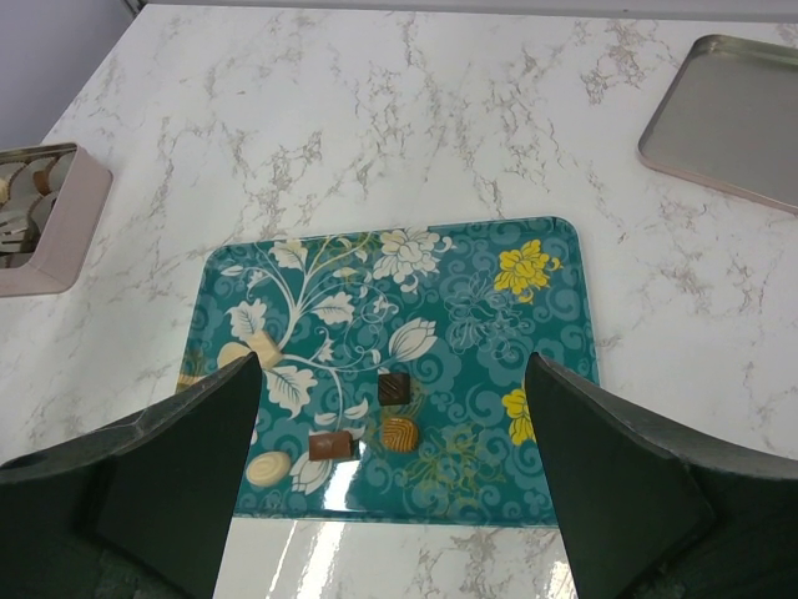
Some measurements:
How far from the tips of my gripper is the teal tray seen at (450, 305) in inches?
11.9 in
How much more must the gripper move forward for its fingers to be level with the caramel chocolate seen at (328, 446) in inches?
3.5 in
Looking down from my wrist, is the caramel chocolate seen at (328, 446) off to my left?
yes
